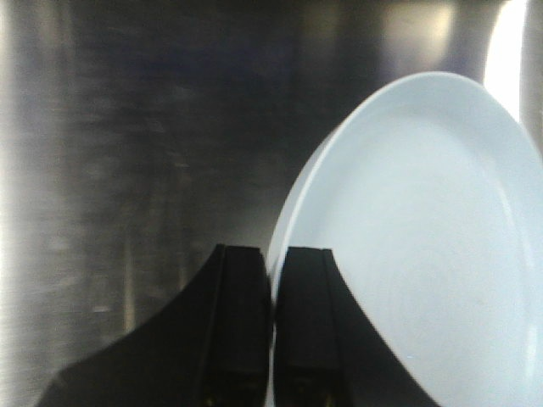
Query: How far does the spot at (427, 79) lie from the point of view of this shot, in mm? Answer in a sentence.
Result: In this image, the depth of the spot at (427, 79) is roughly 160 millimetres.
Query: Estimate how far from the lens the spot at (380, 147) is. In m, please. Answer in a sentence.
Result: Relative to the camera, the spot at (380, 147) sits at a depth of 0.162 metres.
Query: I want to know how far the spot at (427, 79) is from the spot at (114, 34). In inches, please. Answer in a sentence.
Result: distance from the spot at (427, 79) to the spot at (114, 34) is roughly 8.7 inches
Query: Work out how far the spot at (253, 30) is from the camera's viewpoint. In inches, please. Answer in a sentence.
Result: The z-distance from the camera to the spot at (253, 30) is 12.5 inches.
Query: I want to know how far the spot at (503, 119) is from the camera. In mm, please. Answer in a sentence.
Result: Measured from the camera, the spot at (503, 119) is 181 millimetres away.
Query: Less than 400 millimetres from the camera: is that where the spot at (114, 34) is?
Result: Yes
